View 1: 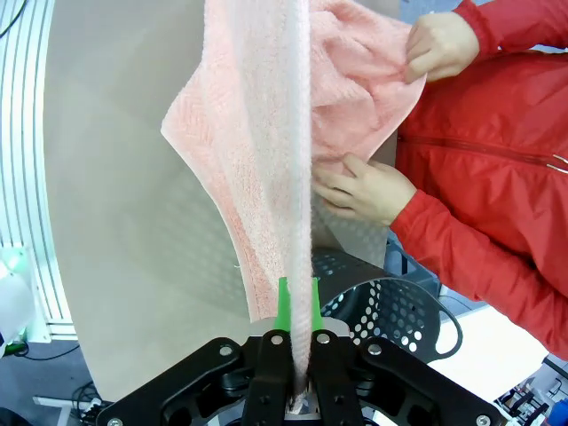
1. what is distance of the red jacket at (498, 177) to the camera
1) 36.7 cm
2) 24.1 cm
1)
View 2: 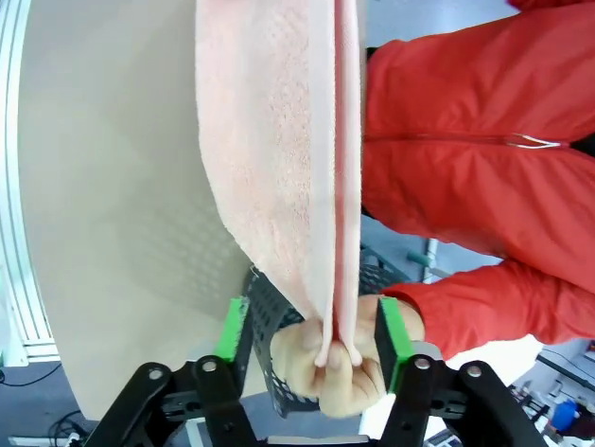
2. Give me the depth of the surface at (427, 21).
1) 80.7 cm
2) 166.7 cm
2)
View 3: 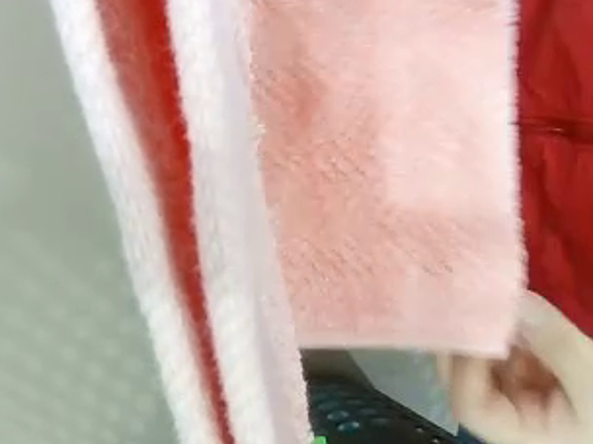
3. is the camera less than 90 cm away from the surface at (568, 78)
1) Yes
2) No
1)
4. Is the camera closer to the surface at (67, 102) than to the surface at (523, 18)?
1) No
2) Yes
2)
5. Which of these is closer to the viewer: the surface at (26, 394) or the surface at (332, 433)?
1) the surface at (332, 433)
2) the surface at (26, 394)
1)
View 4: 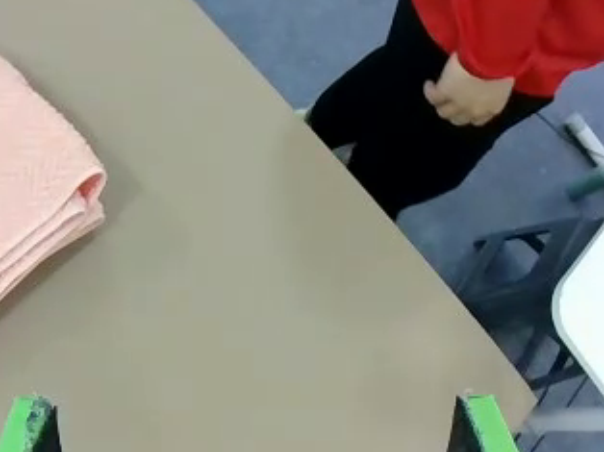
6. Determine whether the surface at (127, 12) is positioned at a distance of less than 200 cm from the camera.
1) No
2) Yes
2)
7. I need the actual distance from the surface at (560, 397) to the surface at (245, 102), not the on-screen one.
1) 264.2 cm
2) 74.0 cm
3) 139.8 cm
3)
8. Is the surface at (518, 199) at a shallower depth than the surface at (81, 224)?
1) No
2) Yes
1)
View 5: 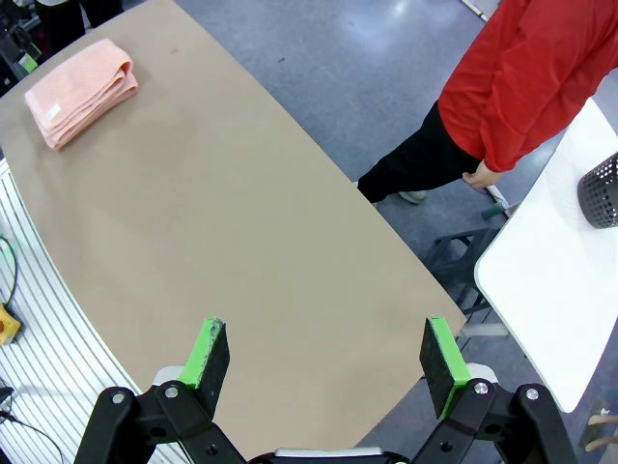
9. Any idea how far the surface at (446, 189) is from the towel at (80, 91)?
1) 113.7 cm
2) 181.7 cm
2)
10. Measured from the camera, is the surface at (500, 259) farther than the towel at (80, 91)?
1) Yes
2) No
1)
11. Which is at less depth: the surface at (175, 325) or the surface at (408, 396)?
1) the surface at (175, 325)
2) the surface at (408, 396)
1)
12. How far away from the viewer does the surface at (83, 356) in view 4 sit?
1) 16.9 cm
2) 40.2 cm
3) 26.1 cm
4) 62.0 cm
4)
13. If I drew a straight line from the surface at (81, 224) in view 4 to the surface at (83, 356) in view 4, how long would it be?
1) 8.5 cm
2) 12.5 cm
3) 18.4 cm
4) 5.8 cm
2)
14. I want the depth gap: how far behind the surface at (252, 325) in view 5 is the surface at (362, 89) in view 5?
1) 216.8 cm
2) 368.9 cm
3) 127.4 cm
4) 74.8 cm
3)
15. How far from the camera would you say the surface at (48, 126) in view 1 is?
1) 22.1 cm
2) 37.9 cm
2)
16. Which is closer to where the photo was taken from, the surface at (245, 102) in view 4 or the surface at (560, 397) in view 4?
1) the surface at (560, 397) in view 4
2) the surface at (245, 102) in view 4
2)
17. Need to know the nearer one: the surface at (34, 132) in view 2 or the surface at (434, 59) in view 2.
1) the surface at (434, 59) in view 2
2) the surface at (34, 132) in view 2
2)
